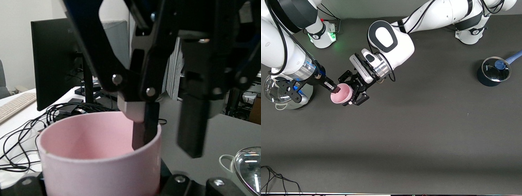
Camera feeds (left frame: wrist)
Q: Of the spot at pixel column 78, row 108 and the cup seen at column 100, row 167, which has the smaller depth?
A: the cup seen at column 100, row 167
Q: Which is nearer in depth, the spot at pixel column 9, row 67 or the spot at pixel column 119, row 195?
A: the spot at pixel column 119, row 195
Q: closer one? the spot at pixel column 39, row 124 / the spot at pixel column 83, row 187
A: the spot at pixel column 83, row 187
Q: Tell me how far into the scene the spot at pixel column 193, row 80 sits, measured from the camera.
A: 148 mm
